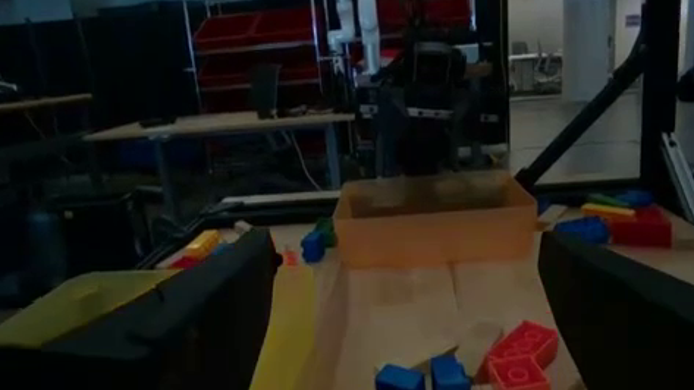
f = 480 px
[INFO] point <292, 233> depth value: 75 cm.
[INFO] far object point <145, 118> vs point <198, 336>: Point <145, 118>.
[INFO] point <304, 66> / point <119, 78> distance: 149 cm.
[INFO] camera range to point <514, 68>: 383 cm.
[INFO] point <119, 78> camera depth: 389 cm.
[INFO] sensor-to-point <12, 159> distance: 339 cm.
